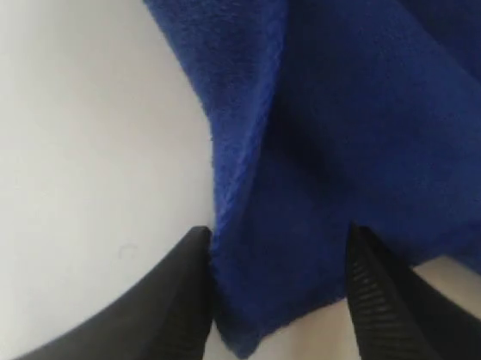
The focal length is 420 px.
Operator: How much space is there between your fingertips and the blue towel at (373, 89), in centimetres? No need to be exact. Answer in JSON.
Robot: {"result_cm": 6}
